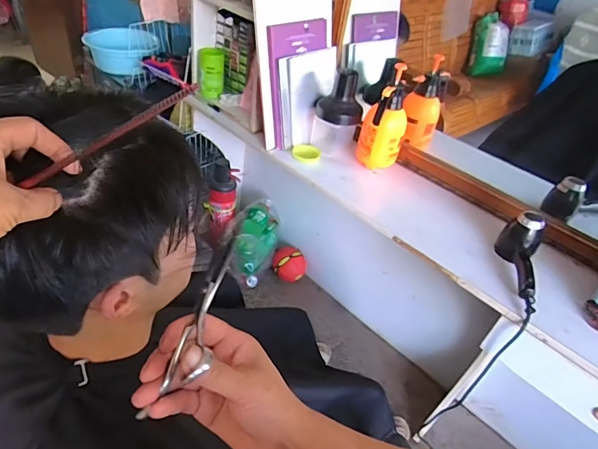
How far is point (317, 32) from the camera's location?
1359 millimetres

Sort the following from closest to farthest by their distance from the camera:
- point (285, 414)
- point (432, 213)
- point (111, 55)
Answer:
point (285, 414), point (432, 213), point (111, 55)

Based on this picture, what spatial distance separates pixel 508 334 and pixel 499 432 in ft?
2.362

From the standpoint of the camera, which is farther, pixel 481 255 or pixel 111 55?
pixel 111 55

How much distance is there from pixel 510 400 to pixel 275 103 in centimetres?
124.0

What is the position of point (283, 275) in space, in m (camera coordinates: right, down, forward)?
(-0.074, 0.231, 1.840)

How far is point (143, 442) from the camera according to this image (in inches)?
16.16

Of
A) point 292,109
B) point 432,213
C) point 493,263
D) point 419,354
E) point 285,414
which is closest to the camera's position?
point 285,414

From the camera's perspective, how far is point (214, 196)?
72.47 inches

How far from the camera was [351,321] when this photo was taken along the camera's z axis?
1778mm

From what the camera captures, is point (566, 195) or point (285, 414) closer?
point (285, 414)

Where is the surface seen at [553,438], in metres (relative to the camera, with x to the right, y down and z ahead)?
(0.798, 0.677, 1.337)

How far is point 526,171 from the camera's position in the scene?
146.6 centimetres

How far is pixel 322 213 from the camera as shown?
1.831m

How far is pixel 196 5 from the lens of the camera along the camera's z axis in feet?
4.729

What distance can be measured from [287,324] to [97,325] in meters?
0.732

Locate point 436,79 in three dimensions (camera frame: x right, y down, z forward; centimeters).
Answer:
(42.6, -45.0, 135.7)

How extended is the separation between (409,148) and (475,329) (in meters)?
0.628

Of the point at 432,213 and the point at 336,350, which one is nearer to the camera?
the point at 432,213

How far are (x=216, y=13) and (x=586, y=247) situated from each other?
1.357m

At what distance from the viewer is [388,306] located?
166.7 cm

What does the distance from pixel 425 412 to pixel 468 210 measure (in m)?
0.764

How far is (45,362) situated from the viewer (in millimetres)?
398
